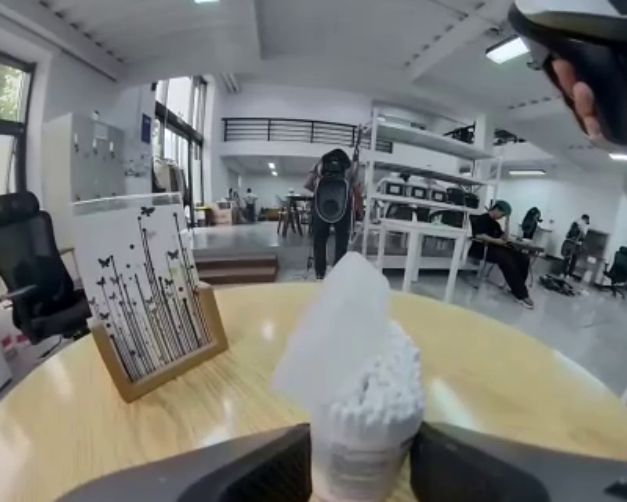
- Out of point [159, 446] and point [206, 262], which one is the farther away?
- Between point [159, 446] and point [206, 262], the one lying at greater depth is point [206, 262].
- Tell me the distance from the viewpoint to point [456, 400].
- The camera is separated from point [456, 400] by 0.5 ft.
- Which of point [420, 141] and point [398, 239] is the camera farther from?
- Of point [420, 141] and point [398, 239], the more remote from the camera is point [398, 239].
- Looking at this photo, what's the depth of point [471, 284]?
- The distance from the camera to point [471, 284] is 9.3 ft.
- how far away is point [560, 344] from the camera in this shot
- From the viewpoint of this photo, point [560, 344] is 4.3 ft away.
- how far is it point [420, 141] to point [398, 239]
- Going straight from point [420, 141] to point [398, 239] covers 5.3 ft.
